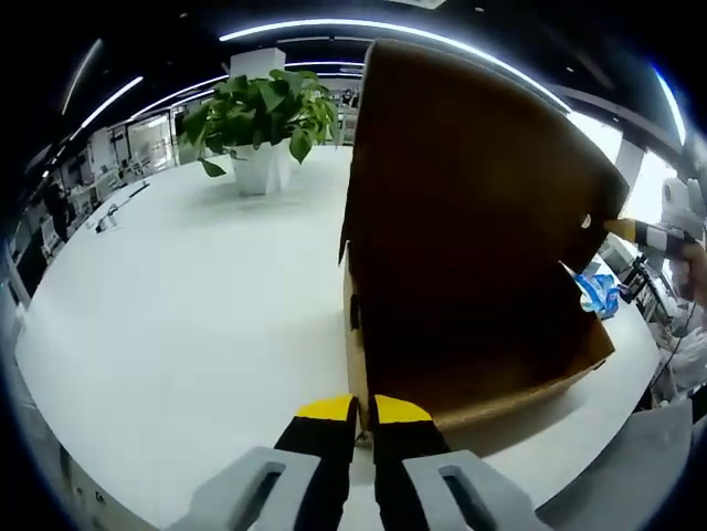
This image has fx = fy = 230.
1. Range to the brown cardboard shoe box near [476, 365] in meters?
0.211 metres.
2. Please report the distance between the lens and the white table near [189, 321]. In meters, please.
0.223 metres.
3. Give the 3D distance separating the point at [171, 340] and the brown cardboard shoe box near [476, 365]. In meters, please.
0.343 metres.
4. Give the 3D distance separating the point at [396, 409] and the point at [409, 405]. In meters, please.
0.007 metres.
